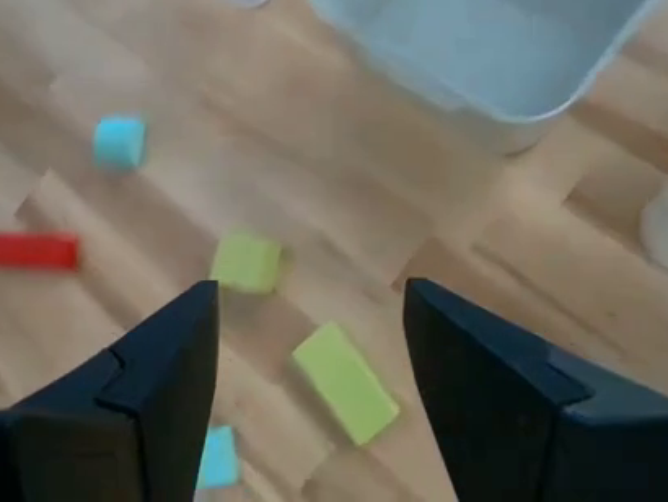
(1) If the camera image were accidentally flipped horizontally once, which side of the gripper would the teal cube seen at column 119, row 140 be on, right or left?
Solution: right
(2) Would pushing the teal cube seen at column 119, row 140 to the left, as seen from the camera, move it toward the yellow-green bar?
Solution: no
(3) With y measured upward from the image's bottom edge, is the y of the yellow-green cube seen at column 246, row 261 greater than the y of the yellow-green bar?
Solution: yes
